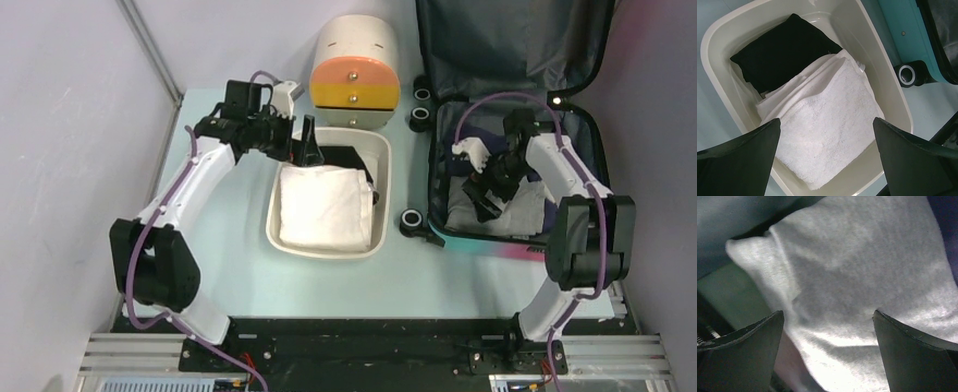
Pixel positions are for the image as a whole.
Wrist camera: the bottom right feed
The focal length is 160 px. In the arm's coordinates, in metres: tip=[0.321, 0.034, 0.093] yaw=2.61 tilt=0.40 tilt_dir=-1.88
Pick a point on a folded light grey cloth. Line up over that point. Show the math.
Folded light grey cloth: at (860, 269)
Spot straight below the gripper: (828, 313)
Error right in the image ≈ 0.026 m
Error up in the image ≈ 0.042 m
Image right, in the arm's axes = (cos(yaw), sin(yaw)) = (cos(2.61), sin(2.61)) = (-0.862, 0.507)
Image up, in the arm's axes = (-sin(yaw), cos(yaw)) = (-0.507, -0.862)
Move = error right · image right + error up · image up = 0.026 · (-0.862, 0.507) + 0.042 · (-0.507, -0.862) = (-0.044, -0.023) m
Goal = tip + move = (0.321, 0.034) + (-0.044, -0.023) = (0.277, 0.011) m
Distance to move = √((-0.044)² + (-0.023)²) = 0.050 m
Already lined up (within 0.02 m)? 0.050 ≥ 0.02, so no
